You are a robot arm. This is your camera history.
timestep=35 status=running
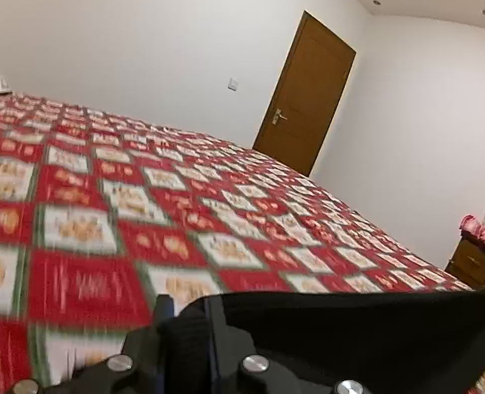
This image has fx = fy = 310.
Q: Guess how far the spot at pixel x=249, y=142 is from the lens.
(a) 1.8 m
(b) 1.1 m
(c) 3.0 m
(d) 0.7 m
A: c
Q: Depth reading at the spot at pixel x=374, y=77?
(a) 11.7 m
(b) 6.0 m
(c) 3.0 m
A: c
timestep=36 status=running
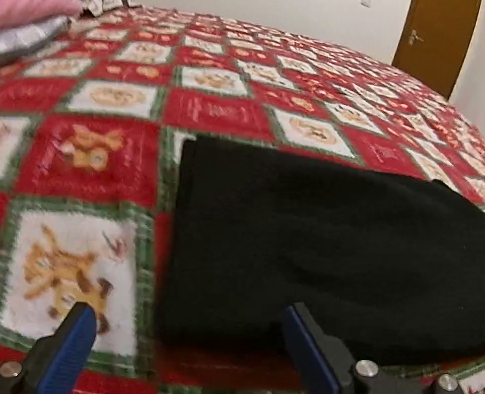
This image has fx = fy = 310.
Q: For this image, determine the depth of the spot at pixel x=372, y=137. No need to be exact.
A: 0.4 m
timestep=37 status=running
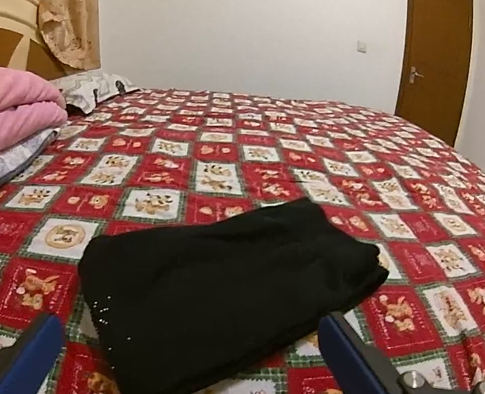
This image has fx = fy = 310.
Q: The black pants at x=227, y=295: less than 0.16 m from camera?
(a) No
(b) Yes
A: a
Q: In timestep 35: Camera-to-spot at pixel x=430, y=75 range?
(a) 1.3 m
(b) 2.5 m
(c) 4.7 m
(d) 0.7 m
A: b
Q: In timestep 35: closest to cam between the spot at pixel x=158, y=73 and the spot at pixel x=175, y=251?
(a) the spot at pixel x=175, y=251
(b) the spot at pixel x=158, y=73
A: a
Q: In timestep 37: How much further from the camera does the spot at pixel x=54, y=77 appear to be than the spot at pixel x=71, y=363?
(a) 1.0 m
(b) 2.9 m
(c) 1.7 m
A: a
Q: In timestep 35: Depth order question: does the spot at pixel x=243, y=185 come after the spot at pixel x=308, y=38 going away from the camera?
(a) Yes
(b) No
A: b
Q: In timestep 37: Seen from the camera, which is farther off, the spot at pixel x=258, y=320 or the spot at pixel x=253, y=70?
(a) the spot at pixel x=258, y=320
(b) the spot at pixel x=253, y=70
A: b
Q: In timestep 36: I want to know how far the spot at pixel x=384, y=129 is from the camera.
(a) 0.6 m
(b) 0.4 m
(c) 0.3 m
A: b
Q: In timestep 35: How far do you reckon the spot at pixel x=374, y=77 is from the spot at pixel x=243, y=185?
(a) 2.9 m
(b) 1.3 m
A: a
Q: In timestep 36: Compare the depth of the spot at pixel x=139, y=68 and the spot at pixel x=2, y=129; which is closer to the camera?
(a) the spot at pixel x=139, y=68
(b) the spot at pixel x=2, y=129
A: b
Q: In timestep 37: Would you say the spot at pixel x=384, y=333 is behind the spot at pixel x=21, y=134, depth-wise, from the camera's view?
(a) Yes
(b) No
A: b
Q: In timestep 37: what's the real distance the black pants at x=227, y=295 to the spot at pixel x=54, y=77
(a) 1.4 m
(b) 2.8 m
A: a
